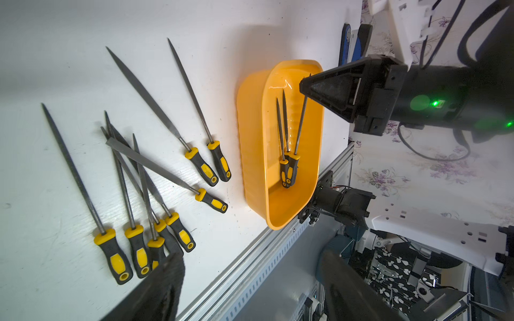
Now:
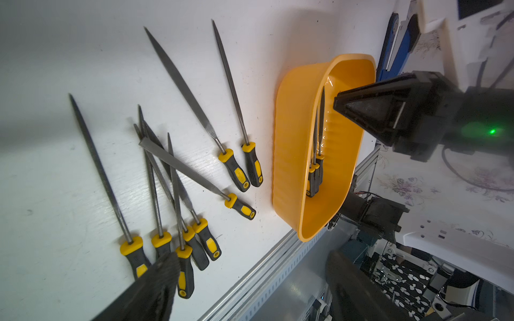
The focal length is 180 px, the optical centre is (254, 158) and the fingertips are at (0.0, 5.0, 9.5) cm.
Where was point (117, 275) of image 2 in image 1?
[93, 265]
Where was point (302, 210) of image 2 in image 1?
[266, 199]
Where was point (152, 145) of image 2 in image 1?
[118, 144]
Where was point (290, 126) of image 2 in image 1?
[248, 124]
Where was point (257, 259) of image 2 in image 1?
[236, 253]
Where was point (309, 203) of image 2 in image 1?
[281, 195]
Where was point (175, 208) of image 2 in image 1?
[145, 202]
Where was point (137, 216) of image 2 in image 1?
[110, 210]
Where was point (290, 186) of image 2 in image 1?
[255, 178]
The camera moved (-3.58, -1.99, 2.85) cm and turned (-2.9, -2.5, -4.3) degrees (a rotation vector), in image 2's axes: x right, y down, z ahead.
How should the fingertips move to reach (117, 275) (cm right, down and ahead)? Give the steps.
Same point in image 1: (93, 265)
Lens distortion: small
Corrected for the turn = (93, 265) rotated by (2.9, 2.5, 4.3) degrees = (104, 238)
Shift in y = 238 - 275 = -37 px
Pixels from centre = 238 - 158 = 80 px
Depth = (focal length · move down - pixels from centre · move ahead) / shift = (180 · (-1.99) - 80 · 2.85) / (-37) = (-358.2 - 228) / (-37) = -586.2 / (-37) = 15.8 cm
Right of the camera ≈ -12.0 cm
Down from the camera ≈ 9.7 cm
Offset = (right, down, depth) - fingertips = (-12.0, 9.7, 15.8) - (0.0, 5.0, 9.5) = (-12.0, 4.7, 6.3) cm
Between the fingers? no
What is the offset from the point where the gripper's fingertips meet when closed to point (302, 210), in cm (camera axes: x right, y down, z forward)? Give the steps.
Same point in image 1: (266, 199)
Lens distortion: small
Corrected for the turn = (266, 199) rotated by (2.9, 2.5, 4.3) degrees = (271, 191)
Shift in x = 271 - 302 = -31 px
Pixels from centre = 271 - 254 = 17 px
Depth = (focal length · move right - pixels from centre · move ahead) / shift = (180 · (-3.58) - 17 · 2.85) / (-31) = (-644.4 - 48.45) / (-31) = -692.85 / (-31) = 22.4 cm
Right of the camera ≈ 5.9 cm
Down from the camera ≈ 6.1 cm
Offset = (right, down, depth) - fingertips = (5.9, 6.1, 22.4) - (0.0, 5.0, 9.5) = (5.9, 1.1, 12.9) cm
Between the fingers? no
